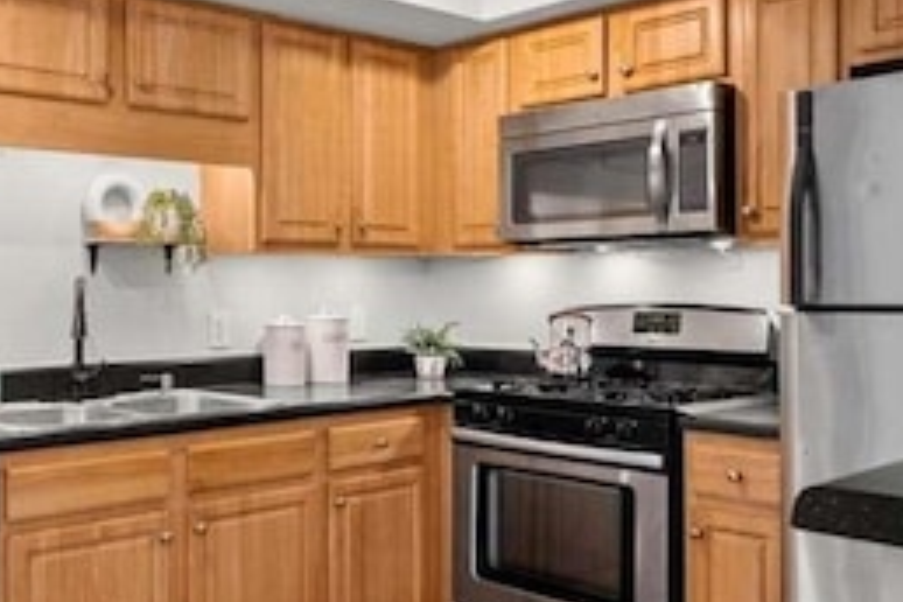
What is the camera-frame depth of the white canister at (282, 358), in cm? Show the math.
Opposite edges: (285, 317), (285, 390)
True size across the line of sight ~ 26.6 cm
Size in the image = 390 - 317 = 73 px
Focal length ~ 1060 px
Depth = focal length * true size / size in the image = 1060 * 26.6 / 73 = 386.2 cm
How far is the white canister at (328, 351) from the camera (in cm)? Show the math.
Opposite edges: (326, 314), (329, 387)
True size across the line of sight ~ 27.0 cm
Size in the image = sqrt((329 - 326)**2 + (387 - 314)**2) = 73 px
Depth = focal length * true size / size in the image = 1060 * 27.0 / 73 = 392.1 cm
